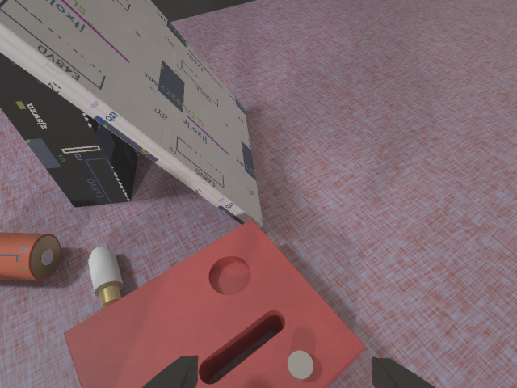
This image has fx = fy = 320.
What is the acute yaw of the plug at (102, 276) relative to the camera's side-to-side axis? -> 63 deg
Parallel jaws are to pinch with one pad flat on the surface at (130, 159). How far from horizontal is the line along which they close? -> 0 deg
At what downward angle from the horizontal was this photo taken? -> 50 deg
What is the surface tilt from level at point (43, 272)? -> 90 deg
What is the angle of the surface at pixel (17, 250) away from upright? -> 74 deg
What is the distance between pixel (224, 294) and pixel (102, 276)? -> 9 centimeters
